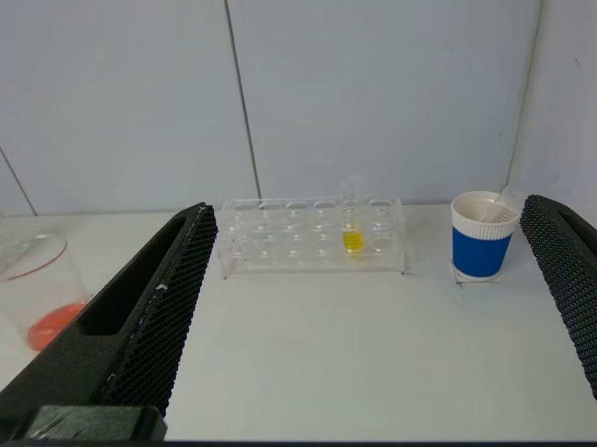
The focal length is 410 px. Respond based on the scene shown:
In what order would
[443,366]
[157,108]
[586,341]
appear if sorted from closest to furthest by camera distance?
[586,341] → [443,366] → [157,108]

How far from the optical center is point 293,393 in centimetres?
37.4

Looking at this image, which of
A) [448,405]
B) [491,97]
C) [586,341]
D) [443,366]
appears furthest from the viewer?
[491,97]

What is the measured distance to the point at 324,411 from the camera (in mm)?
354

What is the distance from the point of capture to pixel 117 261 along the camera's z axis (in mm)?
592

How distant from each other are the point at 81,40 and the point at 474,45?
52.7 centimetres

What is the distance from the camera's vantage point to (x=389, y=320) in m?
0.436

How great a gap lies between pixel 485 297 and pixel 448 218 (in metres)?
0.176

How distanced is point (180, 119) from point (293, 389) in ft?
1.404

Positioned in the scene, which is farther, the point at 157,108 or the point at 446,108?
the point at 157,108

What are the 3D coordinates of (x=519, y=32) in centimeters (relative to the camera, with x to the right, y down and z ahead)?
(29.0, -25.1, 50.6)

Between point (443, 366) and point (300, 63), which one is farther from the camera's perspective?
point (300, 63)

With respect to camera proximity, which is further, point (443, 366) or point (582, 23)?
point (582, 23)

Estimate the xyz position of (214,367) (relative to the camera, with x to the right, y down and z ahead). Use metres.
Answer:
(-0.083, 0.144, 0.411)

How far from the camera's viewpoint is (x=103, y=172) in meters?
0.687

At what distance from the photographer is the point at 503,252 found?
450 mm

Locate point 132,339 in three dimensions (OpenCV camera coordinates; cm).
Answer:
(-3.2, 2.2, 8.1)

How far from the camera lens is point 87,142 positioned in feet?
2.165

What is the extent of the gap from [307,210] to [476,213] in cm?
24.5

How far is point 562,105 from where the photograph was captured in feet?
1.506

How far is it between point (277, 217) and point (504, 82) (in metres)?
0.372

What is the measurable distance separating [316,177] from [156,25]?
0.301 m

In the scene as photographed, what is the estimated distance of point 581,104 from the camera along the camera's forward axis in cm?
41.9
